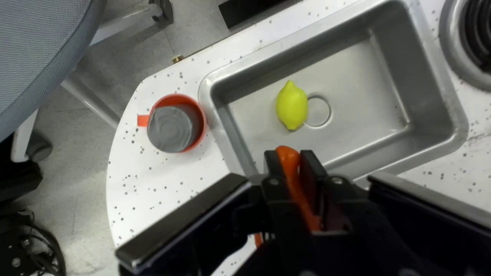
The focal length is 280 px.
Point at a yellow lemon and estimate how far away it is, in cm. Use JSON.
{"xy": [292, 105], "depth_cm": 33.6}
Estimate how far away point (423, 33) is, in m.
0.279
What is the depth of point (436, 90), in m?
0.289
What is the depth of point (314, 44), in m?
0.315
